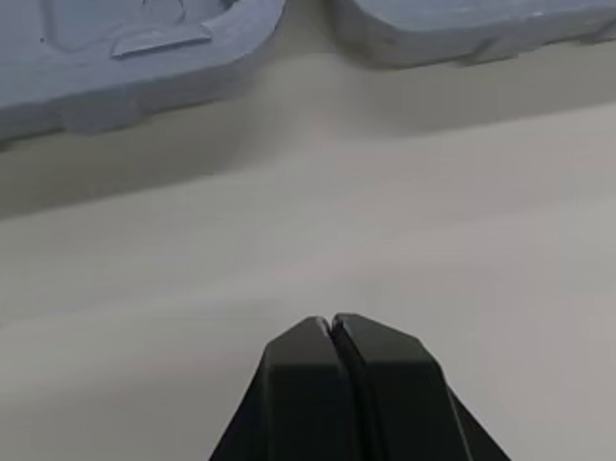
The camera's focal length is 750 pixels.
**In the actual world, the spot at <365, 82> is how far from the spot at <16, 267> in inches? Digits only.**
3

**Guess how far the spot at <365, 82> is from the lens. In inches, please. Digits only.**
5

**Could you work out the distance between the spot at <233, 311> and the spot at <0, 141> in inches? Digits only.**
2

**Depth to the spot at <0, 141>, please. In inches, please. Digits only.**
5

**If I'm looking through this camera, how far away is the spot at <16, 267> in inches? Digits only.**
5

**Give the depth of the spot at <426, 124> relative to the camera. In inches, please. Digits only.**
5

